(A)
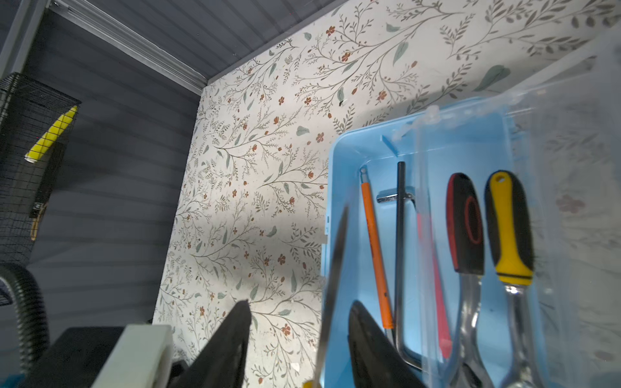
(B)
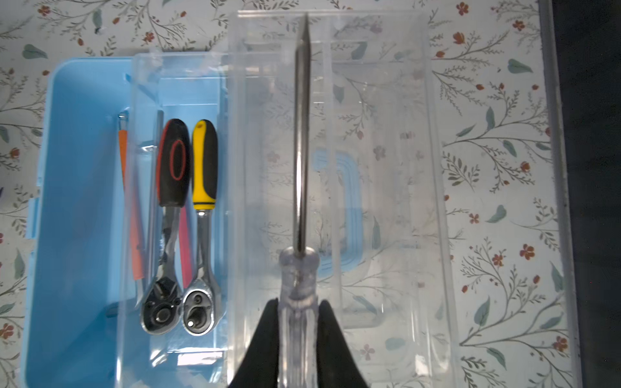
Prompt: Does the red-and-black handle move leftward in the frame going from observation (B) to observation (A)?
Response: No.

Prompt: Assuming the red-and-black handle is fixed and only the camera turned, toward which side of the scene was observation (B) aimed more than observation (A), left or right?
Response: Right.

